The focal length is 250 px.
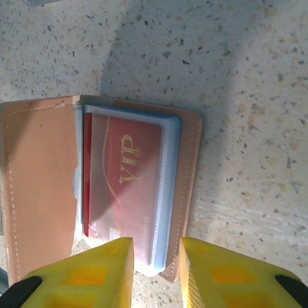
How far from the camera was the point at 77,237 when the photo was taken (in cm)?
16.0

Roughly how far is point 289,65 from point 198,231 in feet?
0.315

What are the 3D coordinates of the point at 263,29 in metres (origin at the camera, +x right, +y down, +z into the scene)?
(0.046, -0.053, 0.107)

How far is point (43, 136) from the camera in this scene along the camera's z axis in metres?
0.120

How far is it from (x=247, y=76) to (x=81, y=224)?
5.15 inches

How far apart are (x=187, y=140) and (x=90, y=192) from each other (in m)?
0.070

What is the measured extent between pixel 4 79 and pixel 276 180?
22.7 cm

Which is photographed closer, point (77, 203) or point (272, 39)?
point (272, 39)

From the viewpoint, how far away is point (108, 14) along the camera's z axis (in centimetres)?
14.6

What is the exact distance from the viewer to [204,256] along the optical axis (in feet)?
0.240

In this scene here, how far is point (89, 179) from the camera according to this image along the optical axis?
0.513 ft

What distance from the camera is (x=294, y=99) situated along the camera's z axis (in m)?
0.106

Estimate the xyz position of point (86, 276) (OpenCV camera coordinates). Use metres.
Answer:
(-0.019, 0.035, 0.071)

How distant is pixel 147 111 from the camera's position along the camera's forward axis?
0.461 feet

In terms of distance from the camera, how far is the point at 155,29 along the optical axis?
0.133 meters

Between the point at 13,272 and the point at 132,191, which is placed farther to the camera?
the point at 132,191

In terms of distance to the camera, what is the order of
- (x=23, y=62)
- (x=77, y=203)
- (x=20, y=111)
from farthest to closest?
(x=23, y=62), (x=77, y=203), (x=20, y=111)

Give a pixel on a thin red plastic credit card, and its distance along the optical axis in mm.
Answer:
(123, 173), 142 mm
